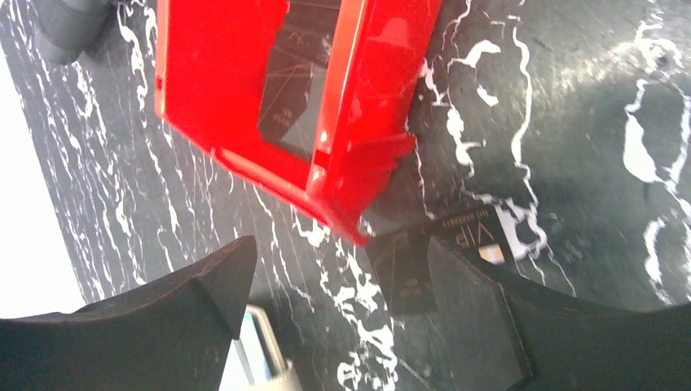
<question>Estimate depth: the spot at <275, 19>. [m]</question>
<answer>0.213 metres</answer>
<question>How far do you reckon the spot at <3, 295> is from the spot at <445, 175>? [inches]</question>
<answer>29.0 inches</answer>
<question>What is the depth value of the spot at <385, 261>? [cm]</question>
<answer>22.0 centimetres</answer>
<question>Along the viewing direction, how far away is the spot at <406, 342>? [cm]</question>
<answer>22.4 centimetres</answer>
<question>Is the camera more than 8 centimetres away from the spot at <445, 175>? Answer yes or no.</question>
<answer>Yes</answer>
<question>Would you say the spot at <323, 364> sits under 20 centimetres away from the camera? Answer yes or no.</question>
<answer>No</answer>
